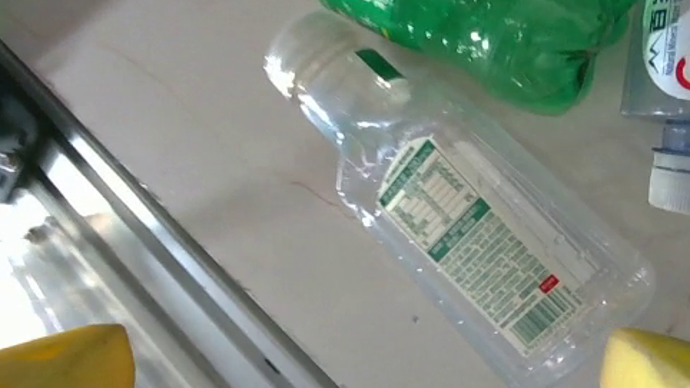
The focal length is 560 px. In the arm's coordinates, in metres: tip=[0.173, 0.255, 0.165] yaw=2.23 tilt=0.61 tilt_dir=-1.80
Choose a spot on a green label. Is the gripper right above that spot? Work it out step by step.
Green label: at (477, 255)
Going straight down, the gripper lands at: (483, 258)
Offset right in the picture ~ -0.002 m
Offset up in the picture ~ 0.000 m
Picture right, in the arm's axes = (cos(yaw), sin(yaw)) = (cos(2.23), sin(2.23)) = (-0.612, 0.790)
Picture up, in the arm's axes = (-sin(yaw), cos(yaw)) = (-0.790, -0.612)
Move = offset right * picture right + offset up * picture up = -0.002 * (-0.612, 0.790) + 0.000 * (-0.790, -0.612) = (0.001, -0.002) m
Target = tip + move = (0.173, 0.255) + (0.001, -0.002) = (0.174, 0.253) m
Length of the move = sqrt(0.001**2 + (-0.002)**2) = 0.002 m
Lined up (within 0.02 m)? 0.002 < 0.02, so yes
